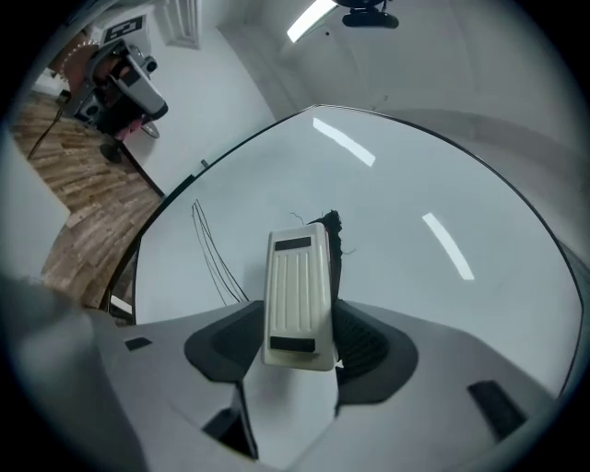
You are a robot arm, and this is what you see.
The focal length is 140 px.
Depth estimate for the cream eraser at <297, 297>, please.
Approximately 0.09 m.
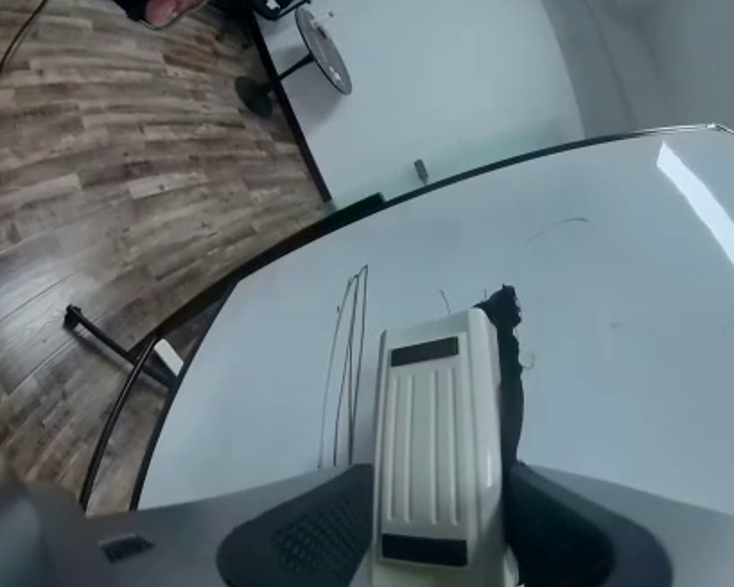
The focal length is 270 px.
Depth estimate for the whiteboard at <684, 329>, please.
Approximately 0.08 m.
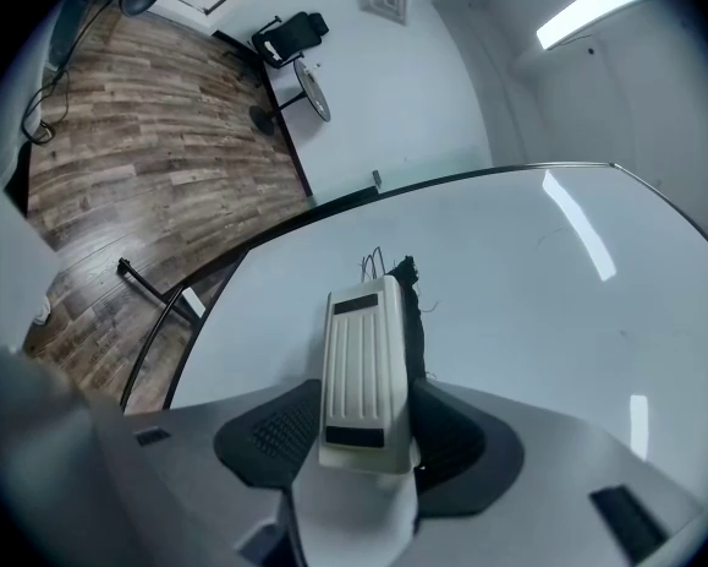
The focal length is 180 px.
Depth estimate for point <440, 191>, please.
Approximately 0.25 m.
